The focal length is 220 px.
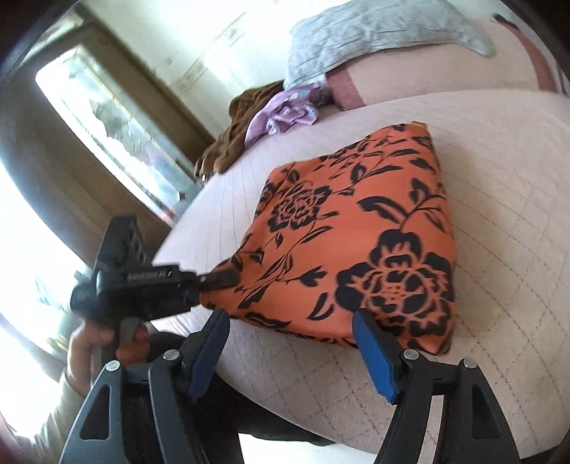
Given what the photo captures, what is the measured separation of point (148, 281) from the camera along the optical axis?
0.156 m

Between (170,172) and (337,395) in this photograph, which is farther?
(170,172)

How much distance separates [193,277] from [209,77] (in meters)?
1.289

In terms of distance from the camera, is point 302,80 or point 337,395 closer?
point 337,395

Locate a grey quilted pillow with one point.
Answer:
[374, 32]

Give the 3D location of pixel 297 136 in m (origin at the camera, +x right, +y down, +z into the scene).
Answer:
(0.027, -0.329, 0.579)

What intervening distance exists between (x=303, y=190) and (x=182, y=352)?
0.234 m

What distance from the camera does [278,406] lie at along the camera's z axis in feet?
0.541

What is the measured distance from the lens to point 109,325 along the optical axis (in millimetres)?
137

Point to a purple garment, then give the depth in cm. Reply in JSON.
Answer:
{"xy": [285, 114], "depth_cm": 59.3}

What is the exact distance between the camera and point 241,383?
198mm

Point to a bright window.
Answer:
[106,118]

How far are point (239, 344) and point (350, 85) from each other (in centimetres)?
71.4

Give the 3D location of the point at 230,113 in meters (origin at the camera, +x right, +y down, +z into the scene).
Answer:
(-0.317, -0.753, 1.013)

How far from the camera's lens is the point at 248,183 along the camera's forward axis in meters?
0.530

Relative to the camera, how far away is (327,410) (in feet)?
0.472

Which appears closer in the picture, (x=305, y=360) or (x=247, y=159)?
(x=305, y=360)

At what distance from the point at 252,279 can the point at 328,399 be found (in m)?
0.134

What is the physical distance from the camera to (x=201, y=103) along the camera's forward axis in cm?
109.1

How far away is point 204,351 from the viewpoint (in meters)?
0.079
